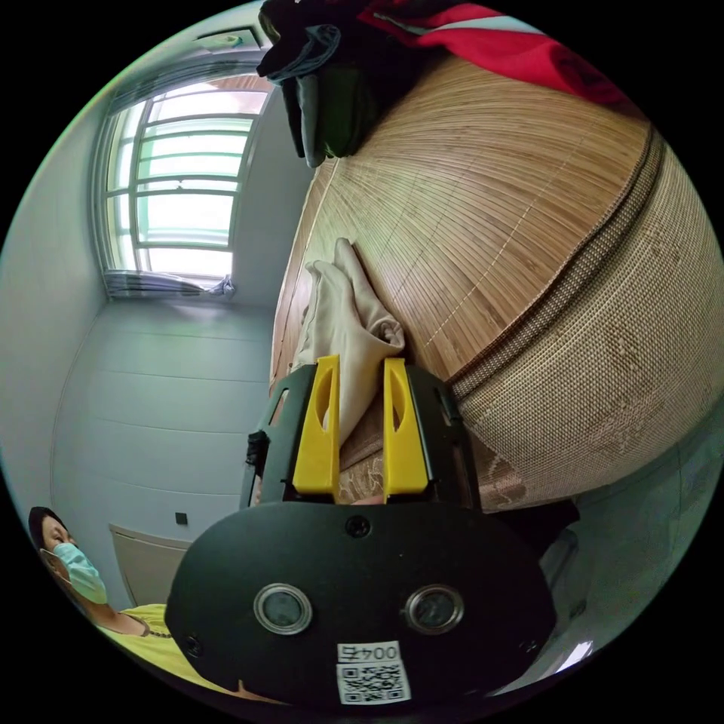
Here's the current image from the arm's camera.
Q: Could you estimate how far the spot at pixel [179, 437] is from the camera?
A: 1.44 m
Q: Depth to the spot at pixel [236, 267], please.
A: 2.01 m
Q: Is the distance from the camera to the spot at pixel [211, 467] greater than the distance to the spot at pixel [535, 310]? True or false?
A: True
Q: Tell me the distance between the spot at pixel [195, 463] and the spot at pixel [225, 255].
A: 2.26 m
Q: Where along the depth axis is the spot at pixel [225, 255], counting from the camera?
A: 1.99 m
